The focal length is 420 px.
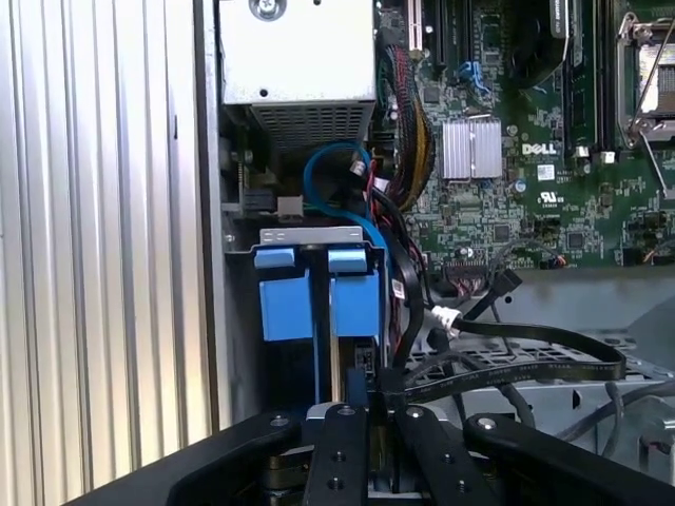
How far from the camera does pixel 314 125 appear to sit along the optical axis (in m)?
0.20

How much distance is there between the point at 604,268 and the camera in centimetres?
32.1

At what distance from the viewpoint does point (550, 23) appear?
241 millimetres

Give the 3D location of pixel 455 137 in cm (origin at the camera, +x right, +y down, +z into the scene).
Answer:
(8.6, -8.8, 30.6)

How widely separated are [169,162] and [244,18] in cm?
19.0

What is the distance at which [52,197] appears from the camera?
326mm

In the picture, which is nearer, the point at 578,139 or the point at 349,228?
the point at 349,228

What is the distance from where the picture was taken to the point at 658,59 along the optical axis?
1.019ft

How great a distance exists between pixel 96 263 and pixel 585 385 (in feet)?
1.16

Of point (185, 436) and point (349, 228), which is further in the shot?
point (185, 436)

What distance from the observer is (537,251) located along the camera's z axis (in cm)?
31.8

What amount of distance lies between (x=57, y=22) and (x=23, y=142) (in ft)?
0.32

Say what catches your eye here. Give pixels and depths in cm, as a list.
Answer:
- disk (287,309): 17.9 cm

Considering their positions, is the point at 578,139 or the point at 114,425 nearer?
the point at 578,139

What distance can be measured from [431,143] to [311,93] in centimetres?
10.0

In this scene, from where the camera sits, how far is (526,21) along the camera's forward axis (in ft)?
0.88

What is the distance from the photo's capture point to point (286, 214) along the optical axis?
231mm

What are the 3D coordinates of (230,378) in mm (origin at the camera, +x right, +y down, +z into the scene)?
(-45, 50, 172)
